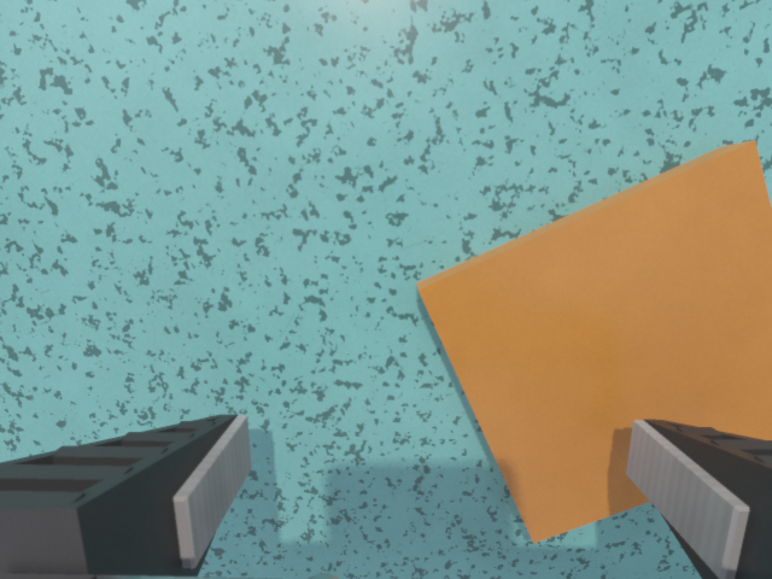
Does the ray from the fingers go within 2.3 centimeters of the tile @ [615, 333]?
Nope.
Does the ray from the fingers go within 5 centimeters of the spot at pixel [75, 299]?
Nope.
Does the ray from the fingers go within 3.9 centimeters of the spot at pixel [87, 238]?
Nope.
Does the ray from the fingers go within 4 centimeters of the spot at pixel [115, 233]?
Nope.
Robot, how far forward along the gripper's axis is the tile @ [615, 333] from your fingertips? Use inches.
0.3 inches.
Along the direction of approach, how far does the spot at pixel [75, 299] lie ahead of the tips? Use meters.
0.014 meters.
